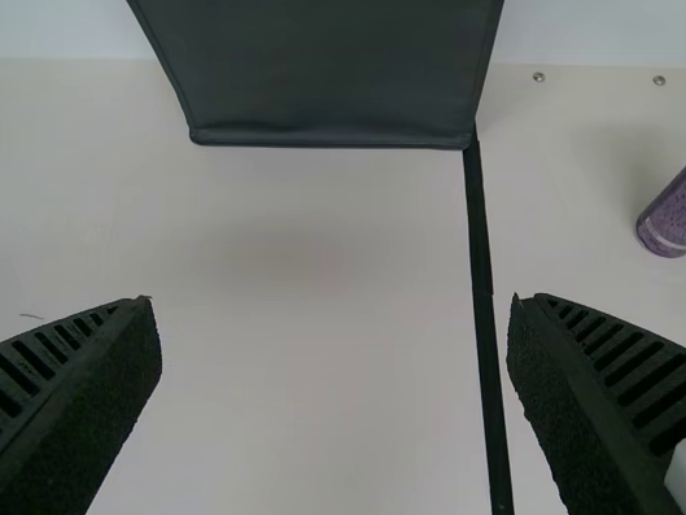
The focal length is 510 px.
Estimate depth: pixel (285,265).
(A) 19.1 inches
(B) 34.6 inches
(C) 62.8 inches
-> A
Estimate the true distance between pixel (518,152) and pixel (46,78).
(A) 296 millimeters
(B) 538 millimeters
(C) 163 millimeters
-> B
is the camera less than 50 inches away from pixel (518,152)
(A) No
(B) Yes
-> B
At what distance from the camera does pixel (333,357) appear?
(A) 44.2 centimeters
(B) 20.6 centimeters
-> A
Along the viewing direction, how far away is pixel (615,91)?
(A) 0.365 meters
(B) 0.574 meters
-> B
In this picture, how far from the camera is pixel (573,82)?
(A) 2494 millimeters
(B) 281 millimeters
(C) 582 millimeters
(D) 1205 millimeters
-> C
